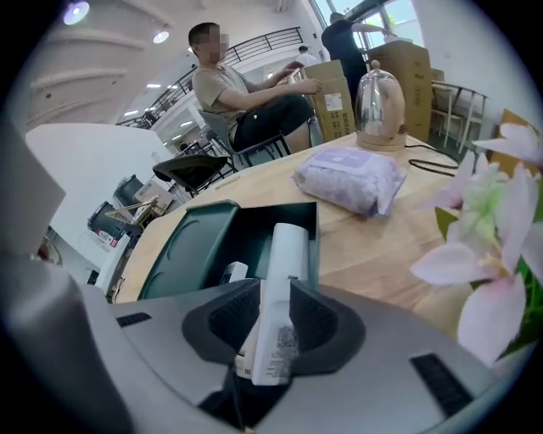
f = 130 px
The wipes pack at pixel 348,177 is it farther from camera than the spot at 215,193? No
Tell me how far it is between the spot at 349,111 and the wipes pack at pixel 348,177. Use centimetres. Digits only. 83.5
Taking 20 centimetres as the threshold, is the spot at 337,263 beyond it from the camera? No
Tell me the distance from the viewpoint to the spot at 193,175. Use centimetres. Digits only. 77.1
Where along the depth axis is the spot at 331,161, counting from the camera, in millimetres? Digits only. 190
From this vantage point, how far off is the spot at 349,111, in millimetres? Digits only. 596
